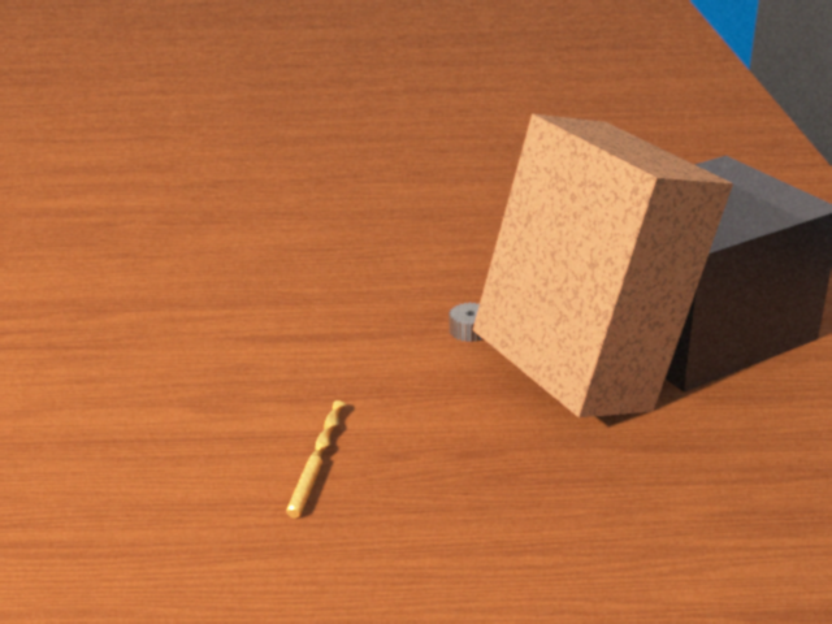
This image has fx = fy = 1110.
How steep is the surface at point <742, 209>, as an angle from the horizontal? 0 degrees
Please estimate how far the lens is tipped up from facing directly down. 59 degrees
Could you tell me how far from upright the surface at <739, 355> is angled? 0 degrees
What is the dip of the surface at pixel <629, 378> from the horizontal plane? 90 degrees
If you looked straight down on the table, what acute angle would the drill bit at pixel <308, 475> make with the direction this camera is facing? 12 degrees
